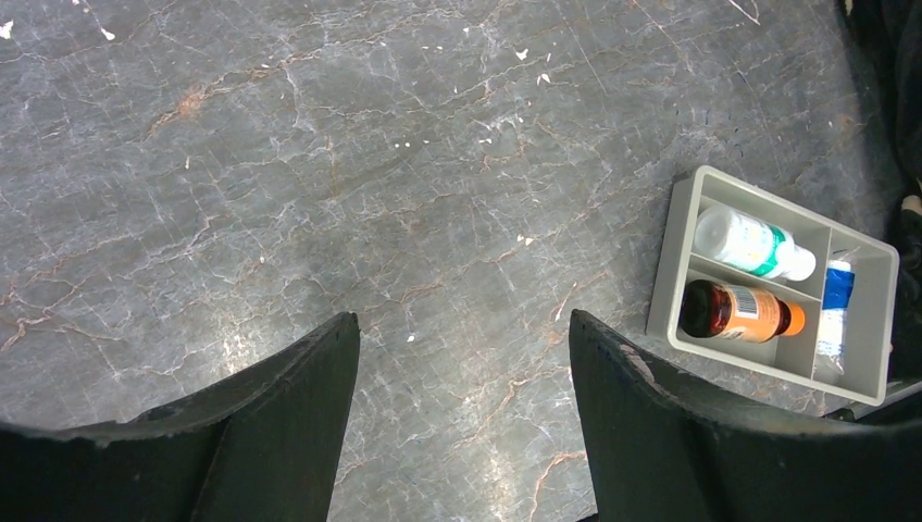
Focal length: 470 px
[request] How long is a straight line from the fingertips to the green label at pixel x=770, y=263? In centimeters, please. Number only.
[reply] 32.1
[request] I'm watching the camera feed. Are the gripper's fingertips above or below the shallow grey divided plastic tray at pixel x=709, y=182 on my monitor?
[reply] below
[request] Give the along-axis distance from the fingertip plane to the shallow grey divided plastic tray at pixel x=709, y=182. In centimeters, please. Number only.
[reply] 20.3
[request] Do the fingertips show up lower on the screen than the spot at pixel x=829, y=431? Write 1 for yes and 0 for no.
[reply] 0
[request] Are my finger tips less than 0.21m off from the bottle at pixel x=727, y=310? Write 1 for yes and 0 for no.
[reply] 0
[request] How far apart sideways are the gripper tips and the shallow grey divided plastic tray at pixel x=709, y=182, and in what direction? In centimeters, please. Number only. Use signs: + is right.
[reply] 19.4
